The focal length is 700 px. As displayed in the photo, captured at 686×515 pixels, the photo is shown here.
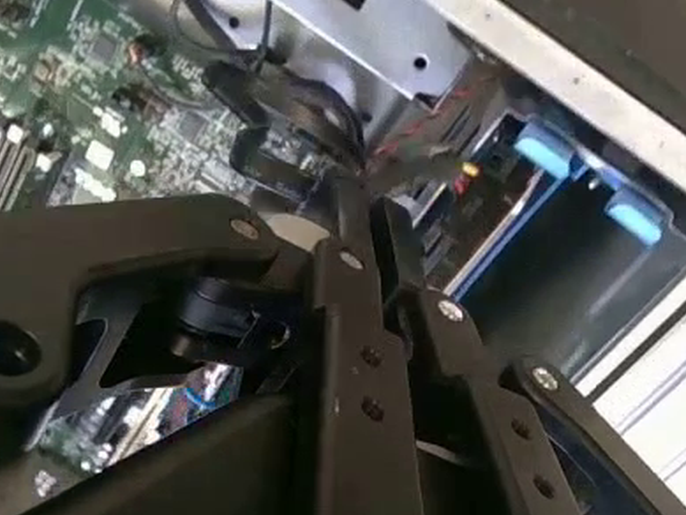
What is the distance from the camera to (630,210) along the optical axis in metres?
0.20

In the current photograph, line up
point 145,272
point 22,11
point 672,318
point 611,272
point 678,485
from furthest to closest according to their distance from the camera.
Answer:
point 678,485 → point 22,11 → point 611,272 → point 672,318 → point 145,272

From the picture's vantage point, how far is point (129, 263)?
3.58 inches

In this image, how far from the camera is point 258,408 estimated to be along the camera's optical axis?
0.281 feet

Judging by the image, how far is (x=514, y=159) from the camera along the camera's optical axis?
0.21m

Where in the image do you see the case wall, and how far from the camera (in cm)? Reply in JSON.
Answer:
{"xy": [625, 0], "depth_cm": 16.9}

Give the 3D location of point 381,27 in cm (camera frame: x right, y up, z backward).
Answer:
(1.4, 8.3, -25.1)

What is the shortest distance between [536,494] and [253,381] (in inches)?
1.91

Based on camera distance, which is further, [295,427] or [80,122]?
[80,122]

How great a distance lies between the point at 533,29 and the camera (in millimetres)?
176

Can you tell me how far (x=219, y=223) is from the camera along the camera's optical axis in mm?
111

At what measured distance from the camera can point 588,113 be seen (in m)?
0.18

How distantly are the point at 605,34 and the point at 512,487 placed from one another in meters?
0.13

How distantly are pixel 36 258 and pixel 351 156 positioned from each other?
0.908 ft

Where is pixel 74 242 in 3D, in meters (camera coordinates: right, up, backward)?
(-0.034, 0.002, -0.088)

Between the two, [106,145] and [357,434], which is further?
[106,145]

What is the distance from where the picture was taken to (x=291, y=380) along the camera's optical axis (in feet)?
0.32

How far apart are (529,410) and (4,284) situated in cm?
7.2
